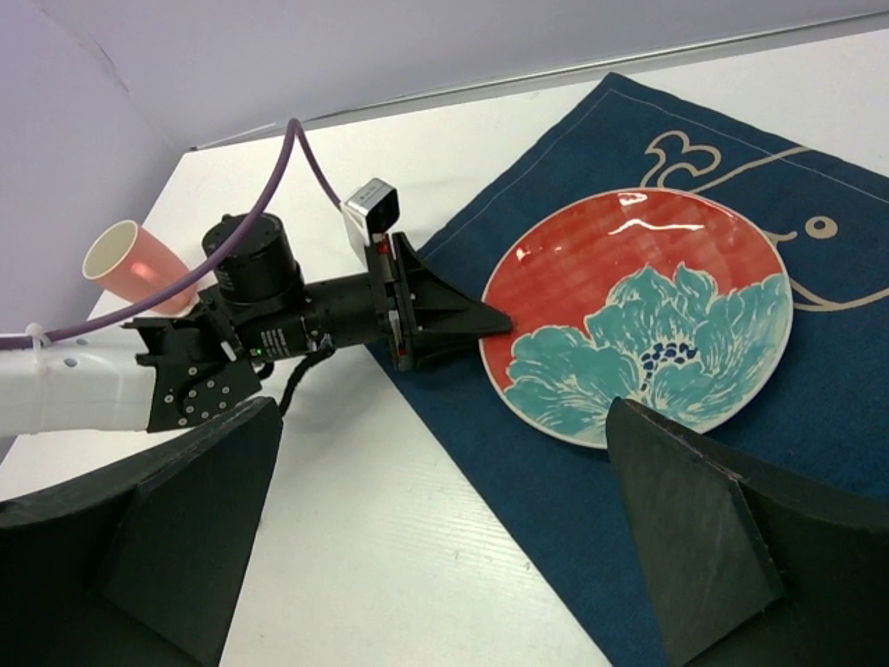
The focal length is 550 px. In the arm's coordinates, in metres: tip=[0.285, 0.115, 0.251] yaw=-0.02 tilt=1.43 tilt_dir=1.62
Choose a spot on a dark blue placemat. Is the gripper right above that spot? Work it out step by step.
Dark blue placemat: at (820, 417)
Spot straight below the gripper: (606, 558)
Offset right in the picture ≈ 0.138 m
Offset up in the picture ≈ 0.071 m
Picture right, in the arm's axes = (cos(yaw), sin(yaw)) = (cos(-0.02), sin(-0.02)) = (1.000, -0.020)
Picture up, in the arm's axes = (-sin(yaw), cos(yaw)) = (0.020, 1.000)
Move = offset right × picture right + offset up × picture up = 0.138 × (1.000, -0.020) + 0.071 × (0.020, 1.000) = (0.139, 0.068) m
New position = tip + move = (0.285, 0.115) + (0.139, 0.068) = (0.424, 0.183) m
Distance to move = √(0.139² + 0.068²) = 0.155 m
Lined up (within 0.02 m)? 0.155 ≥ 0.02, so no
